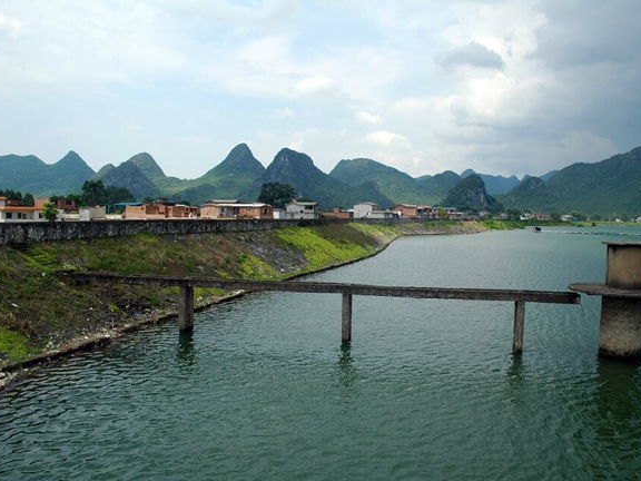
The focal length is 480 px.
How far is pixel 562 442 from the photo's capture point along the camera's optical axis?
2008 centimetres

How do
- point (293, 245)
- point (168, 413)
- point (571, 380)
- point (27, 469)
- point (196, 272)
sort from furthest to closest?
point (293, 245), point (196, 272), point (571, 380), point (168, 413), point (27, 469)

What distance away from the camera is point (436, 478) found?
17.4 metres

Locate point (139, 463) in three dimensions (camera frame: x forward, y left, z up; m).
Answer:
(17.94, 6.68, -8.26)

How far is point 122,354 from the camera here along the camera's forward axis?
2951 centimetres

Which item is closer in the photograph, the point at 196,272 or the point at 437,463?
the point at 437,463

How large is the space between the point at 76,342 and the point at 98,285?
8.16 meters

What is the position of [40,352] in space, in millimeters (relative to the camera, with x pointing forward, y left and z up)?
(27769, 15958, -6391)

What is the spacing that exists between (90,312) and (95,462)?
721 inches

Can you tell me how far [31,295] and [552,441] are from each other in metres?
32.0

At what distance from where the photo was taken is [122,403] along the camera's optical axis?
22941mm

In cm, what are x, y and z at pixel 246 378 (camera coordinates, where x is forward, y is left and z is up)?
(2664, 408, -759)

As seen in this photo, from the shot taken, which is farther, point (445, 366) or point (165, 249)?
point (165, 249)

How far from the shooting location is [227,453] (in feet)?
61.4

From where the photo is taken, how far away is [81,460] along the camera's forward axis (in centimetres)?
1806

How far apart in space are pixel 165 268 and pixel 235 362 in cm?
2209

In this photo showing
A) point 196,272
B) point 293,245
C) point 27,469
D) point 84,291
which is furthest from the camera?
point 293,245

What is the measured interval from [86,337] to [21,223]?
49.3ft

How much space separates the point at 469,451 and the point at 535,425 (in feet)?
14.2

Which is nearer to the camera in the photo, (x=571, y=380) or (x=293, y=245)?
(x=571, y=380)

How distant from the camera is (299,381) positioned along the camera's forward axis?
26319 millimetres

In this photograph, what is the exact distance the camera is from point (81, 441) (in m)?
19.4

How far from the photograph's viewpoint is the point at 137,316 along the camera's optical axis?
36889 mm
